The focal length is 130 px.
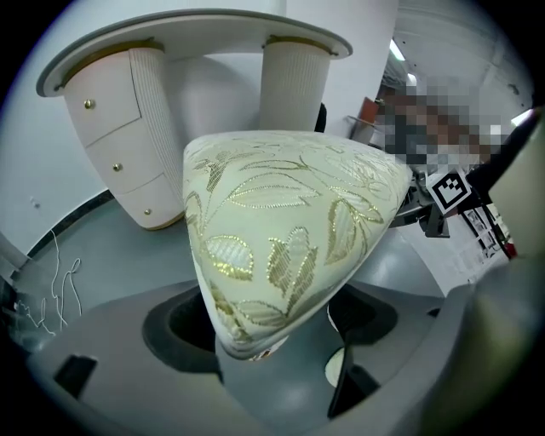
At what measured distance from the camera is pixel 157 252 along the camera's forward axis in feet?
1.718

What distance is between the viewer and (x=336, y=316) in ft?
0.279

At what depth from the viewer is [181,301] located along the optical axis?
5.3cm

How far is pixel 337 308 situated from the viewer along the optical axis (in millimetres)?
85

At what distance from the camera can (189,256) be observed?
20.57 inches
